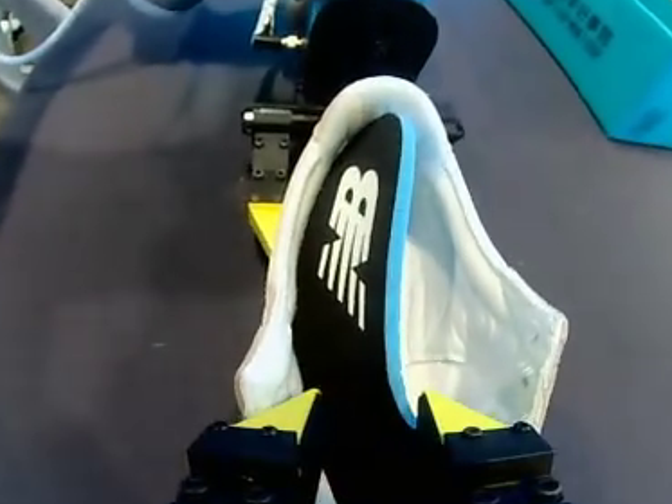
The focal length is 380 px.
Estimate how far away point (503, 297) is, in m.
0.134
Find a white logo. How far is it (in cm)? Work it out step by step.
Position in the image: (354, 211)
Opposite edges: (340, 300), (354, 168)
Size in pixels = sqrt((354 - 340)**2 + (300 - 168)**2) = 133 px
Physical size ~ 4.7 cm
Depth = focal length * physical size / size in pixels = 380 * 4.7 / 133 = 13.4 cm
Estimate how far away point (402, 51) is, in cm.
18.1
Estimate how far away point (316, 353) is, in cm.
13.0
